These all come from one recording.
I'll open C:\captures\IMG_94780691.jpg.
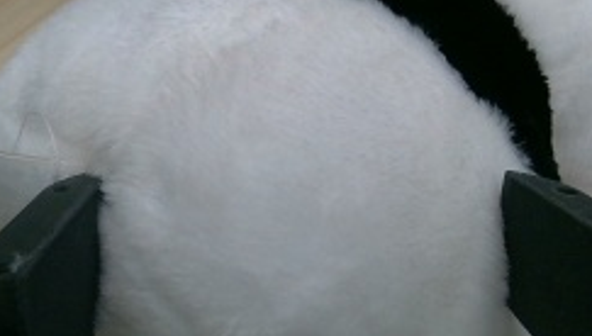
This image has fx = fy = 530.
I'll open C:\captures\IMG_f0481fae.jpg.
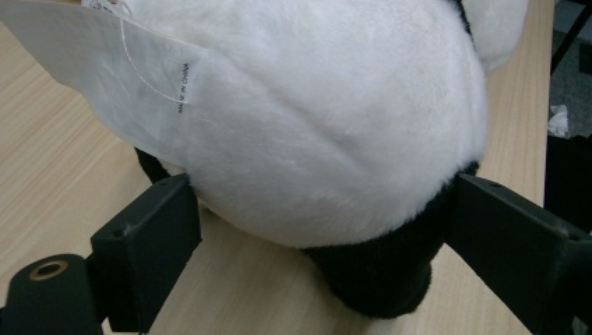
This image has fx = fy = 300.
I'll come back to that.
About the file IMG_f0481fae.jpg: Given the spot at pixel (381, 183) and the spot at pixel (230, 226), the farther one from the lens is the spot at pixel (230, 226).
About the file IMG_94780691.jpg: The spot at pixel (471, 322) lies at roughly 3.5 inches from the camera.
